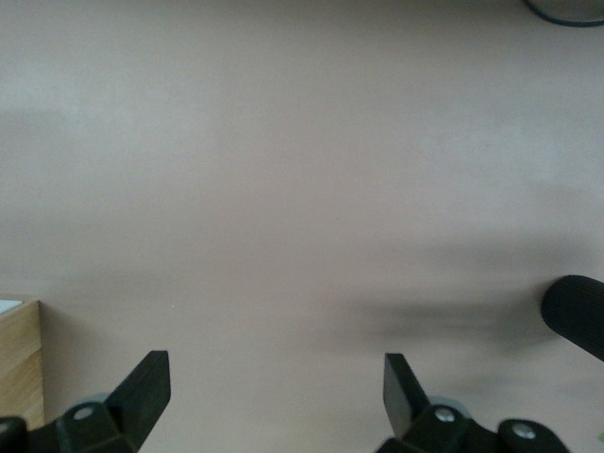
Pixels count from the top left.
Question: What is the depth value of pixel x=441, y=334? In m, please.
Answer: ~0.566m.

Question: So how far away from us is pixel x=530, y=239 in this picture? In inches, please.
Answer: ~21.5in.

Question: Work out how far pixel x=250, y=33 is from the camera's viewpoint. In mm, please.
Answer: ~485mm.

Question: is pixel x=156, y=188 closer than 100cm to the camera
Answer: Yep.

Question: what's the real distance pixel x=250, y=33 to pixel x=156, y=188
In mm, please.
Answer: ~247mm.

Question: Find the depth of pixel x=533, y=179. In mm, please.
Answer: ~532mm.

